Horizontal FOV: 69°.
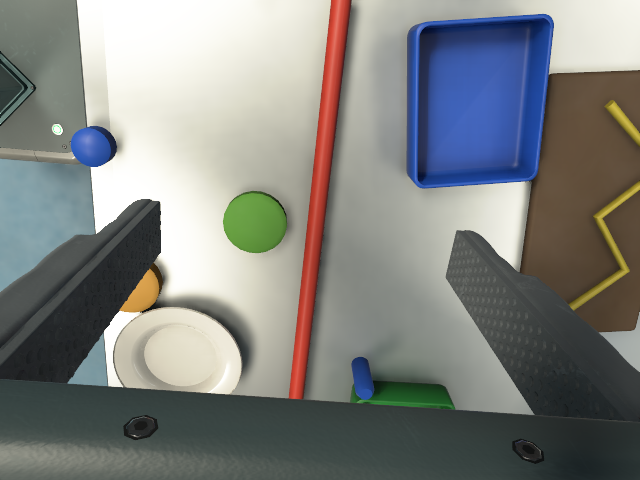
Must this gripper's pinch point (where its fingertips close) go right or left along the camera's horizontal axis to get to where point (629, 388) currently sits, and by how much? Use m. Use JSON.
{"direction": "right", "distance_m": 0.077}

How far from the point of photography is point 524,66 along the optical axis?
334mm

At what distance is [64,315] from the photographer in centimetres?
11.8

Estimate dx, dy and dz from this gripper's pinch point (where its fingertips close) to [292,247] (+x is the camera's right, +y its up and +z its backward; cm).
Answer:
(-1.8, -0.6, -17.5)

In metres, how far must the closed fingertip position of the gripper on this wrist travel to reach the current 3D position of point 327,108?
0.155

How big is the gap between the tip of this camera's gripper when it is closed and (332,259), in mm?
182

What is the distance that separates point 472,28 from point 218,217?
0.231 metres

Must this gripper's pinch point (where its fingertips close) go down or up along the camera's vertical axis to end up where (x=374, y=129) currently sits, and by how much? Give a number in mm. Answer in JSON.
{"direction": "up", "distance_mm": 83}

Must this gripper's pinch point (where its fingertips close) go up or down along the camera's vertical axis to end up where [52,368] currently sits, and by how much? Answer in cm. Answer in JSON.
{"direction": "down", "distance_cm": 3.1}

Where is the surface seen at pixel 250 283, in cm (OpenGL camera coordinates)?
(-5.8, -3.7, -39.4)

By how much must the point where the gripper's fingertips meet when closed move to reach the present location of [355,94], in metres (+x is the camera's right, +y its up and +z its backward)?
(0.031, 0.106, -0.133)

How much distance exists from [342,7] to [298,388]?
30.8 cm

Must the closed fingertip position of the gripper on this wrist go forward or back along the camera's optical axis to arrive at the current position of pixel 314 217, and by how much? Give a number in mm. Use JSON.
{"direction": "forward", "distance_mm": 152}

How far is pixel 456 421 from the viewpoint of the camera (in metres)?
0.077

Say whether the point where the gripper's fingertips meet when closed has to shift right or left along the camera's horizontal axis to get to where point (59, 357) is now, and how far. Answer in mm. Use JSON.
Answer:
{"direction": "left", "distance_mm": 61}

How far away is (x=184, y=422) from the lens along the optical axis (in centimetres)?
7.0

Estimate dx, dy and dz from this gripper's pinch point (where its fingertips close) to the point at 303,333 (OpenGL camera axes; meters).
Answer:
(-0.009, -0.079, -0.189)

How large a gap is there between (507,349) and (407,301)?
0.255m

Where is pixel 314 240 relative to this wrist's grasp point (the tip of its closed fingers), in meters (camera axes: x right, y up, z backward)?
(0.000, 0.000, -0.159)

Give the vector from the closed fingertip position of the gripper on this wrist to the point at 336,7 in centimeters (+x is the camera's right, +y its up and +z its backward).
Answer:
(1.6, 15.3, -10.0)
